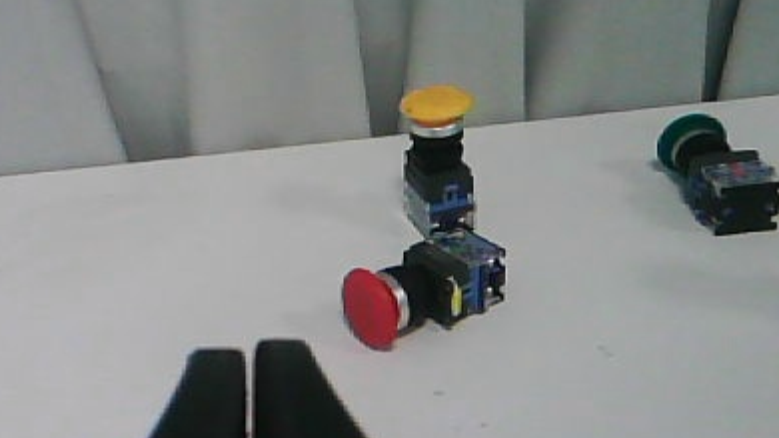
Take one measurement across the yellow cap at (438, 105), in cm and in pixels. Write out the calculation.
Physical size ≈ 3.7 cm
Opposite edges: (402, 111), (472, 101)
Apparent size = sqrt((472 - 402)^2 + (111 - 101)^2) = 71 px
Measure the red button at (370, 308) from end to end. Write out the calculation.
Physical size ≈ 3.7 cm
Opposite edges: (370, 271), (370, 347)
Apparent size = 347 - 271 = 76 px
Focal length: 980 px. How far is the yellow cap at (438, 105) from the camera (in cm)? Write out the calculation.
Depth = focal length * physical size / apparent size = 980 * 3.7 / 71 = 51.1 cm
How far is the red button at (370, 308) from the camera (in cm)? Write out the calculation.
Depth = focal length * physical size / apparent size = 980 * 3.7 / 76 = 47.7 cm
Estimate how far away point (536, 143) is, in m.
0.64
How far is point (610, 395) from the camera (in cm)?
41.7
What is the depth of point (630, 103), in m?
0.67
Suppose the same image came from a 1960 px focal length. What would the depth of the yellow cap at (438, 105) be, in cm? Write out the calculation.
Depth = focal length * physical size / apparent size = 1960 * 3.7 / 71 = 102.1 cm
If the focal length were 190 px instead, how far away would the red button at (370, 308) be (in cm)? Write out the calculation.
Depth = focal length * physical size / apparent size = 190 * 3.7 / 76 = 9.2 cm
